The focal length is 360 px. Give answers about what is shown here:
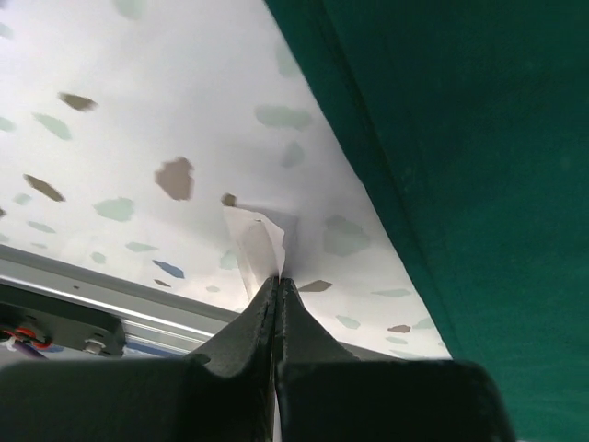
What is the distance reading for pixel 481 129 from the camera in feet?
0.259

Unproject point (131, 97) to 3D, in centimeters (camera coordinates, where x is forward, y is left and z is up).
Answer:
(9.1, 4.3, 3.2)

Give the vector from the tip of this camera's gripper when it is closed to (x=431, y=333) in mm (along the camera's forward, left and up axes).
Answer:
(20, -70, -27)

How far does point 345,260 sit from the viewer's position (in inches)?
5.21

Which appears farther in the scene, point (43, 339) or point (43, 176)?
point (43, 339)

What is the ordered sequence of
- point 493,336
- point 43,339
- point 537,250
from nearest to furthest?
point 537,250 → point 493,336 → point 43,339

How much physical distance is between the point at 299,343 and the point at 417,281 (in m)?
0.065

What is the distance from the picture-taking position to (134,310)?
0.209 metres

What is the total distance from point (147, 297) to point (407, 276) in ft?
0.451

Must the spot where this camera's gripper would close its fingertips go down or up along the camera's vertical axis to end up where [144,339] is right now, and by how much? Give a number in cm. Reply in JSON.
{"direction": "down", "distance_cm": 5.6}

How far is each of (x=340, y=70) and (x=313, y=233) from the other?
0.198 ft

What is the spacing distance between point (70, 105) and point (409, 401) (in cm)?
10.8

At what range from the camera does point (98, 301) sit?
20.7 cm

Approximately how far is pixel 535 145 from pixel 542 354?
12.5cm

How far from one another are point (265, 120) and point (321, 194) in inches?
1.14

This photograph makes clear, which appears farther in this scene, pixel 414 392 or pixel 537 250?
pixel 537 250

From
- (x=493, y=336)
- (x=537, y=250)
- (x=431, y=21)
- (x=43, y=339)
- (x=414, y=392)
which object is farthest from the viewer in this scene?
(x=43, y=339)

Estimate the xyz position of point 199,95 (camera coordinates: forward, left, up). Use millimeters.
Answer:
(87, 25, 31)

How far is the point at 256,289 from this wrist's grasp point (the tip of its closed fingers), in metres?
0.016

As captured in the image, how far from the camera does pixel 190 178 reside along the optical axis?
11.1 cm

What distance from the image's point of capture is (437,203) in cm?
9.8

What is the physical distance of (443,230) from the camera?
0.107 metres

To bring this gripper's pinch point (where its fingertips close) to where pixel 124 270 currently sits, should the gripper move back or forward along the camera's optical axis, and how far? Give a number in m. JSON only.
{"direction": "forward", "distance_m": 0.022}

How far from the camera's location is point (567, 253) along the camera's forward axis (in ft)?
0.345

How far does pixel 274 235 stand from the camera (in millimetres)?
127

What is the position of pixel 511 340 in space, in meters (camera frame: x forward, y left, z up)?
(0.154, -0.092, -0.050)

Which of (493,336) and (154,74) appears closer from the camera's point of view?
(154,74)
